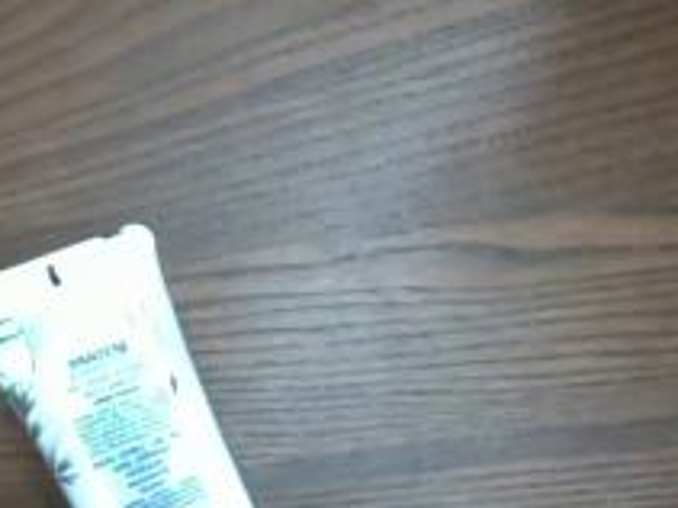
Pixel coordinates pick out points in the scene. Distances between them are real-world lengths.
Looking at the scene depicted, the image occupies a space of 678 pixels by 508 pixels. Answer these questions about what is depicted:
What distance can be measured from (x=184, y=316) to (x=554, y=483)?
0.455ft

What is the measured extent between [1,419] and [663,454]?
0.23m

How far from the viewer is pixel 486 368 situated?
377 millimetres

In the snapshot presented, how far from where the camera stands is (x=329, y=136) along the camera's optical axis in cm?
38.2

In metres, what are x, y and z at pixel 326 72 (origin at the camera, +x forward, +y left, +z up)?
(0.385, 0.006, 0.065)

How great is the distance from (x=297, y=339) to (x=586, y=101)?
5.20 inches

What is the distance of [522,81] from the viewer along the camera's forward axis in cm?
39.3

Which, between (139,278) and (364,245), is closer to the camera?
(139,278)

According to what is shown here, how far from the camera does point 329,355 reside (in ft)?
1.22

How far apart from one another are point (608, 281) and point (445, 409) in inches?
2.84

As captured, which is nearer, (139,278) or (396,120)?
(139,278)

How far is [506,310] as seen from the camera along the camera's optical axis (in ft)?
1.25

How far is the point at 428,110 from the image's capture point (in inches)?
15.26

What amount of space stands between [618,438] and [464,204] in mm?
96

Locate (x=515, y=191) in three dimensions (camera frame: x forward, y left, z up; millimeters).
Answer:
(387, -59, 21)

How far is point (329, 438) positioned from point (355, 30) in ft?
0.48

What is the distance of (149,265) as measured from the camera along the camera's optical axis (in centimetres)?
35.9

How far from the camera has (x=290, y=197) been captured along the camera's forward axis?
14.87 inches

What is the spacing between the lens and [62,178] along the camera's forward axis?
369mm

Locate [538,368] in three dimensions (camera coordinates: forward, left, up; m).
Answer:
(0.379, -0.066, -0.040)
